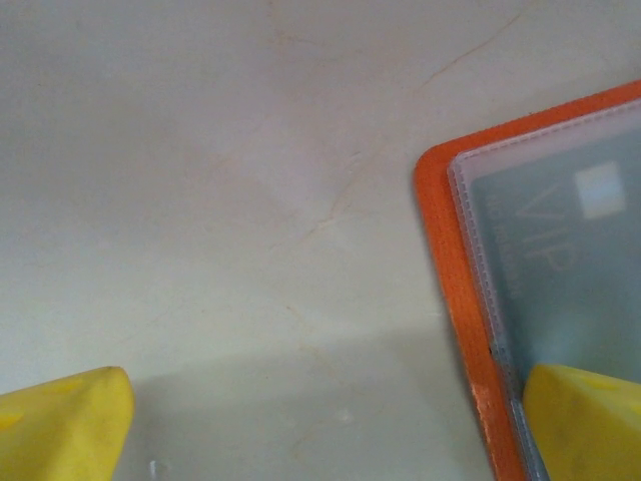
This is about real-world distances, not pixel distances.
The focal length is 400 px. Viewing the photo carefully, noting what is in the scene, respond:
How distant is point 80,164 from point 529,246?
0.117m

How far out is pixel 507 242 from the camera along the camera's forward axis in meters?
0.094

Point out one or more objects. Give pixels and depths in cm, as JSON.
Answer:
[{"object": "card marked VIP", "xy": [551, 251], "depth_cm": 9.3}]

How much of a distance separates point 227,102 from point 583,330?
10.4 cm

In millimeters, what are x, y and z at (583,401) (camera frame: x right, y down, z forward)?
(49, 30, 73)

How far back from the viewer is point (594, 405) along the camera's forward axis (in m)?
0.071

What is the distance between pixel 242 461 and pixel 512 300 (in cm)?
8.3

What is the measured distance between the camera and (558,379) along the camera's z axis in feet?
0.266

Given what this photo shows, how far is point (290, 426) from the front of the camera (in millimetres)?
105

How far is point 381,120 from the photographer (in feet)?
0.313

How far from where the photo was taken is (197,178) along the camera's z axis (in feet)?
0.333

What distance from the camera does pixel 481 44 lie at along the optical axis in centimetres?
9.2

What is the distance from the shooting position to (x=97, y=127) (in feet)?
0.338

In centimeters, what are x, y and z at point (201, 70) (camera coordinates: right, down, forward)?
(-3.0, -4.3, 9.9)

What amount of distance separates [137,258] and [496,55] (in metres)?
0.103
